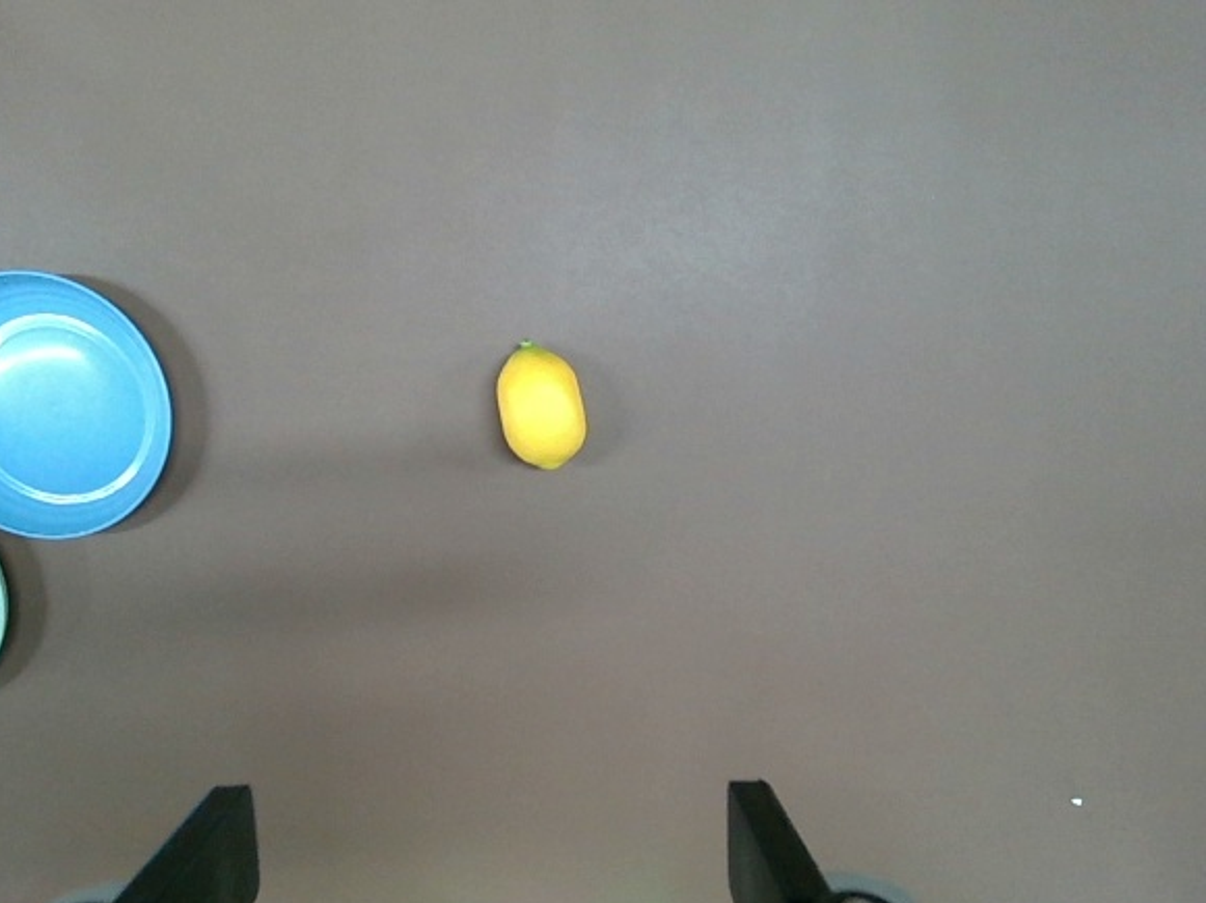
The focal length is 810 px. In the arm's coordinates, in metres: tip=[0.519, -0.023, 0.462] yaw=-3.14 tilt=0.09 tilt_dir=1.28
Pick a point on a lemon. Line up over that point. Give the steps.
Lemon: pixel (538, 399)
Going straight down, the gripper lands at: (541, 464)
Error right in the image: about -0.001 m
Error up in the image: about 0.048 m
Image right, in the arm's axes = (cos(yaw), sin(yaw)) = (cos(-3.14), sin(-3.14)) = (-1.000, -0.002)
Image up, in the arm's axes = (-sin(yaw), cos(yaw)) = (0.002, -1.000)
Move = error right * image right + error up * image up = -0.001 * (-1.000, -0.002) + 0.048 * (0.002, -1.000) = (0.001, -0.048) m
New position = tip + move = (0.519, -0.023) + (0.001, -0.048) = (0.520, -0.071) m
Distance to move = sqrt(0.001^2 + (-0.048)^2) = 0.048 m
Lined up before moving (within 0.02 m)? 0.048 >= 0.02, so no
